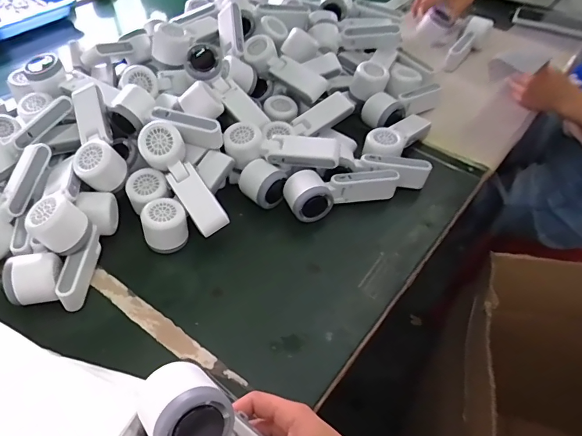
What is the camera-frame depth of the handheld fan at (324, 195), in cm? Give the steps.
Opposite edges: (282, 193), (395, 193)
Physical size parallel to the image plane: about 16.3 cm
Apparent size = 395 - 282 = 113 px
Focal length: about 430 px
Distance from the camera = focal length * physical size / apparent size = 430 * 16.3 / 113 = 62.0 cm
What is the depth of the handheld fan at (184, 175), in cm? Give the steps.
Opposite edges: (146, 124), (222, 227)
Physical size parallel to the image plane: about 17.1 cm
Apparent size = sqrt((222 - 146)^2 + (227 - 124)^2) = 128 px
Distance from the camera = focal length * physical size / apparent size = 430 * 17.1 / 128 = 57.4 cm
